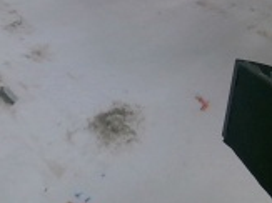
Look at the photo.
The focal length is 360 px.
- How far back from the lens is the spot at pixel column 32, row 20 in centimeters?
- 26.0 cm.
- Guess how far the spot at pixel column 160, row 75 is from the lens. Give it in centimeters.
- 23.6 cm.
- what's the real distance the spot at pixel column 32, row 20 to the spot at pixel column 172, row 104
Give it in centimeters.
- 12.2 cm.
